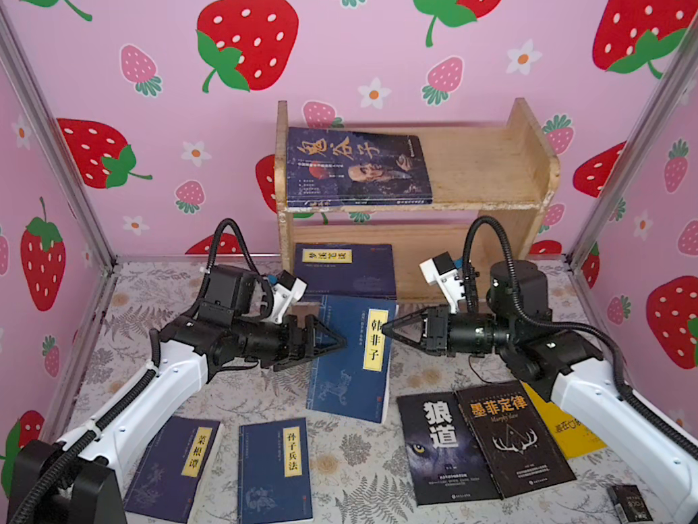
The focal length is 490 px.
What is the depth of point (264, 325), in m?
0.72
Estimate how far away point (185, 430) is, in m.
0.94
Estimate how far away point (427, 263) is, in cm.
72.3
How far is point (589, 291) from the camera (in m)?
1.24
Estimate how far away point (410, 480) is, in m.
0.89
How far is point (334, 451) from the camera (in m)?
0.92
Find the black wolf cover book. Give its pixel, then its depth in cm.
(446, 464), 89.1 cm
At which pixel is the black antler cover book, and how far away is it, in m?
(518, 451), 0.900 m
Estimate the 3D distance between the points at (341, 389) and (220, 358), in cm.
22.4
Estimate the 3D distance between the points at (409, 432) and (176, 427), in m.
0.45
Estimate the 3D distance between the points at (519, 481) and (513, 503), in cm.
4.0
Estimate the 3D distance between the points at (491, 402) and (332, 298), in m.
0.41
